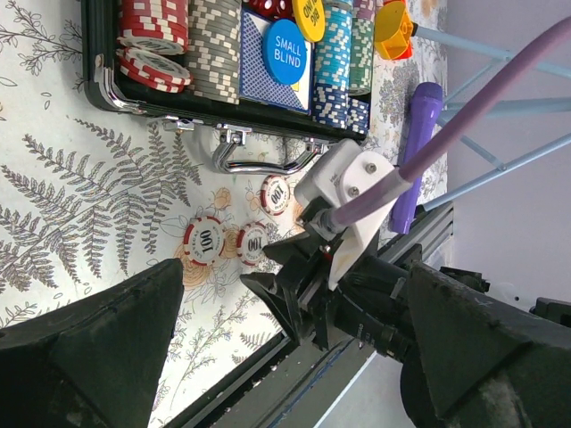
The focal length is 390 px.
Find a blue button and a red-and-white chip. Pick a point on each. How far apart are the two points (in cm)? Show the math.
Blue button: pixel (283, 44), depth ≈ 30.8 cm
Red-and-white chip: pixel (204, 232), depth ≈ 30.2 cm
Offset across the image ≈ 16.3 cm
Depth offset = 30.8 - 30.2 = 0.6 cm
Straight-line distance = √(offset across the image² + depth offset²) = √(16.3² + 0.6²) = 16.3 cm
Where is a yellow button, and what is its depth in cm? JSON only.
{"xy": [312, 21], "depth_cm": 33.0}
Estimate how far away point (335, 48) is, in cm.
35.5
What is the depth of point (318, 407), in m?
0.468
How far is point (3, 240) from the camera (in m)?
0.200
